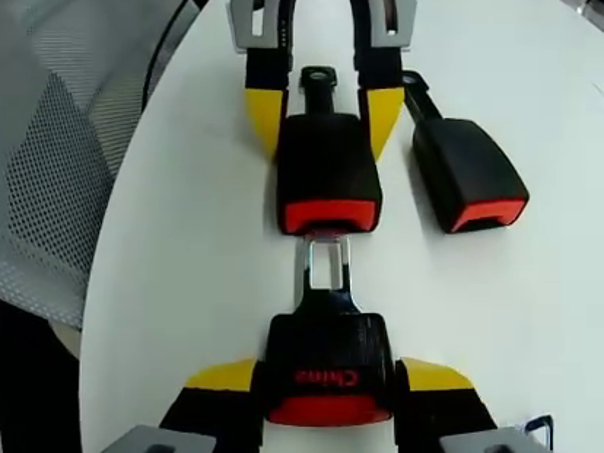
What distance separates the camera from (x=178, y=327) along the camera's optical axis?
13.9 centimetres

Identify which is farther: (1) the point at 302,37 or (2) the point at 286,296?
(1) the point at 302,37

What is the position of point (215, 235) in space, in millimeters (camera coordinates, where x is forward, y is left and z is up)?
(166, 48, -5)

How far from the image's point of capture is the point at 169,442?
0.056 m

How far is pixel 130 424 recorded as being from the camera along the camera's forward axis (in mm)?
111

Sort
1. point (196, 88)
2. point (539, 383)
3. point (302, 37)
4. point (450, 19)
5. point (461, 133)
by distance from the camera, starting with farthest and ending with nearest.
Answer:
point (450, 19) → point (302, 37) → point (196, 88) → point (461, 133) → point (539, 383)

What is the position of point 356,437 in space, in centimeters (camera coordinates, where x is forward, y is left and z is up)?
(11.1, -2.3, -9.2)

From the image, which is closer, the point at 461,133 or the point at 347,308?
the point at 347,308

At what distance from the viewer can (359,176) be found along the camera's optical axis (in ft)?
0.473

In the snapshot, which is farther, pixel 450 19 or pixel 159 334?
pixel 450 19

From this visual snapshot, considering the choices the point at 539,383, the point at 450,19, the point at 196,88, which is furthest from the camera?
the point at 450,19

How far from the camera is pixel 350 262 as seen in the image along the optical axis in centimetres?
15.6

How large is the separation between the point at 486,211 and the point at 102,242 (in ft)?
0.733

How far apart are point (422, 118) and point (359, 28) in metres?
0.085

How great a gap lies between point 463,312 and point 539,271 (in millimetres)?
65

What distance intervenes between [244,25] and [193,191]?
10.2 centimetres

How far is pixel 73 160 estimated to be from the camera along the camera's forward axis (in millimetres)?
181

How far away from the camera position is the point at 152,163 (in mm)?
198

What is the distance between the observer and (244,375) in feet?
0.305

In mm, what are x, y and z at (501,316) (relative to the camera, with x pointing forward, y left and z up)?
(136, -106, -48)

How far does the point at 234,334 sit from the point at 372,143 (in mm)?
125

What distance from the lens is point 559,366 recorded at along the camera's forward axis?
0.116 m

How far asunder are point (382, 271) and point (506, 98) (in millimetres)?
239
